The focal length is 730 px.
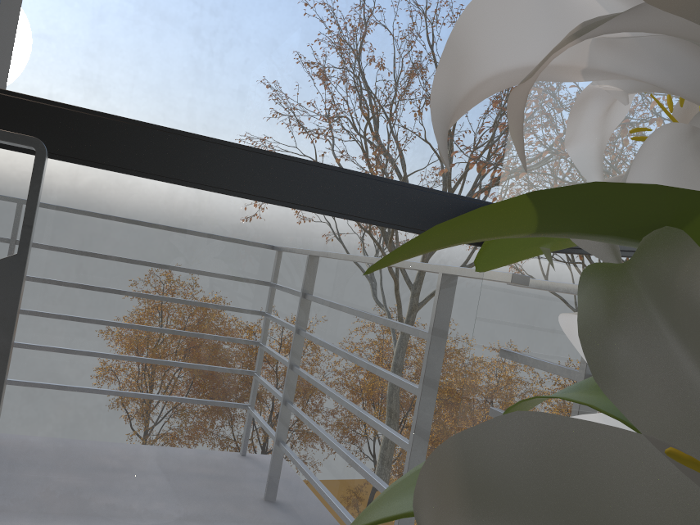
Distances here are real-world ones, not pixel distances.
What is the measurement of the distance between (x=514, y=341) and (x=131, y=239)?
202 centimetres

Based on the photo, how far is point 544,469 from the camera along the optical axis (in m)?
0.20

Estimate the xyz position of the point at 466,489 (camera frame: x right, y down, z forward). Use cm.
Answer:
(3, 7, 21)

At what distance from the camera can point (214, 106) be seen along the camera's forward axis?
147 inches

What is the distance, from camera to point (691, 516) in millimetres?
193

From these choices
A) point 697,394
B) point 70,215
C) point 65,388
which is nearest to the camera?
point 697,394

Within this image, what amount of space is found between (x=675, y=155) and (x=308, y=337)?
22.1ft

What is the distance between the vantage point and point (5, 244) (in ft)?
10.7

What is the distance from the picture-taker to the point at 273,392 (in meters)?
7.13

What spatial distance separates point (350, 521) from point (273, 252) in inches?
126

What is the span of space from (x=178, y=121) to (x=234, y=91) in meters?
0.34

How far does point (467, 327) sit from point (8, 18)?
4109 millimetres

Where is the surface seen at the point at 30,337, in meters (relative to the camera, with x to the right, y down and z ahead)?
(-1.49, 0.35, 3.38)

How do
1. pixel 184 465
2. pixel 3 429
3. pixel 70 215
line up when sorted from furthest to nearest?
pixel 184 465
pixel 70 215
pixel 3 429

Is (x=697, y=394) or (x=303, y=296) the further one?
(x=303, y=296)

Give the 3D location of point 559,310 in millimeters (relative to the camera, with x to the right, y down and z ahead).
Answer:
(1068, 246, 3696)

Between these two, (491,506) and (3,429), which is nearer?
(491,506)

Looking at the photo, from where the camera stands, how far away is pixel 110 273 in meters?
3.52

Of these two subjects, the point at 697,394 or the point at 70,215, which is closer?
the point at 697,394

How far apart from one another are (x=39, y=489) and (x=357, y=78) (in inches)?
695

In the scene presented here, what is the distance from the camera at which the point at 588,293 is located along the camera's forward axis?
223 mm

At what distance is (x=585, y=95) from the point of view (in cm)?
34

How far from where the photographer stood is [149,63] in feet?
11.8
